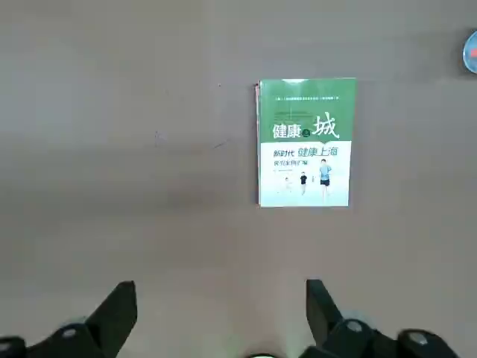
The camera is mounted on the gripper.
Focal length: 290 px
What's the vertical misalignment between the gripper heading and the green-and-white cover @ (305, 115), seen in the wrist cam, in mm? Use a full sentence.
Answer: In the gripper frame, the vertical correction needed to align with the green-and-white cover @ (305, 115) is 130 millimeters up.
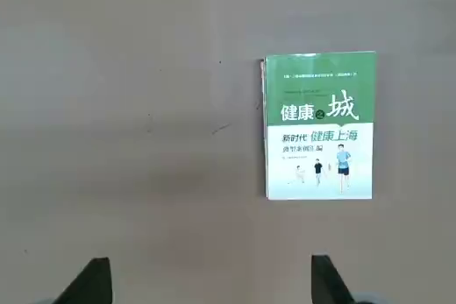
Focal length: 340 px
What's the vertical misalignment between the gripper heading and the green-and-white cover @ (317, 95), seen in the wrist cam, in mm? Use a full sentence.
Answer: In the gripper frame, the vertical correction needed to align with the green-and-white cover @ (317, 95) is 78 millimeters up.
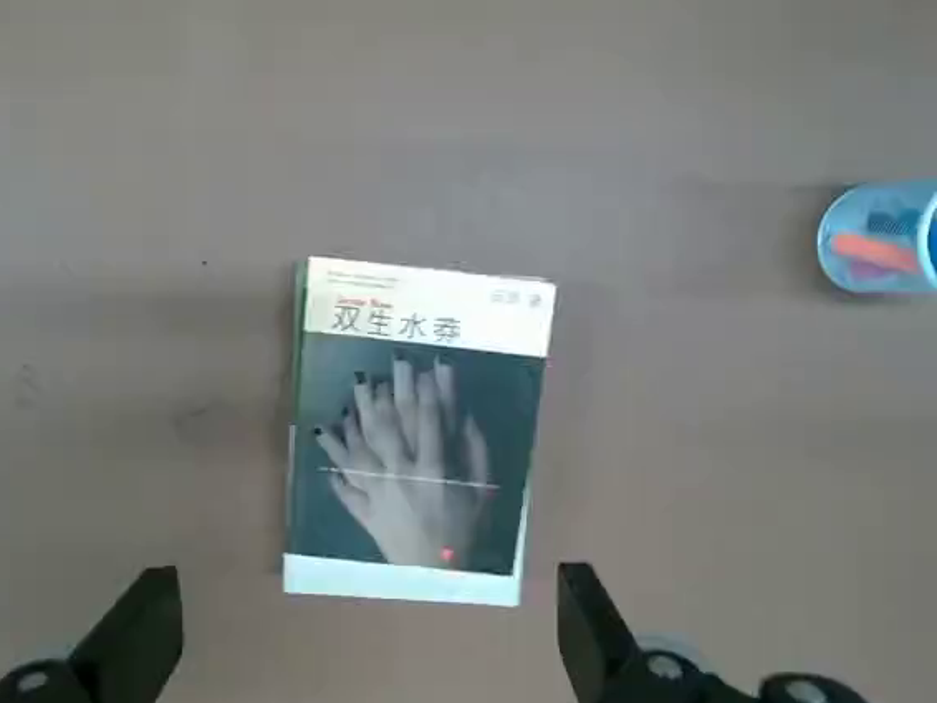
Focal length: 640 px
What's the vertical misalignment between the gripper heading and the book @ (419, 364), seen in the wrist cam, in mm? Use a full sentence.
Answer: In the gripper frame, the vertical correction needed to align with the book @ (419, 364) is 7 millimeters up.
